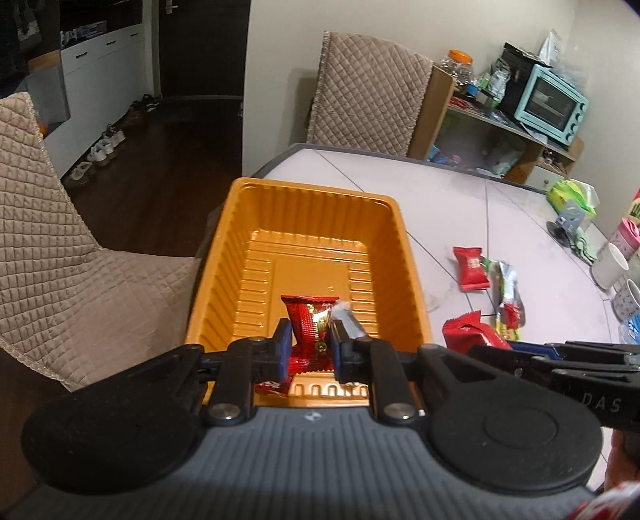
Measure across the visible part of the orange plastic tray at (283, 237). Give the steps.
Physical span ~ 21.8 cm
Opposite edges: (205, 264), (414, 264)
Span in pixels = 414 - 205 = 209 px
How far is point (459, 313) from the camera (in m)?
0.363
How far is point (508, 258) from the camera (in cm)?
46.0
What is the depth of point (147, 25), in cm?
183.3
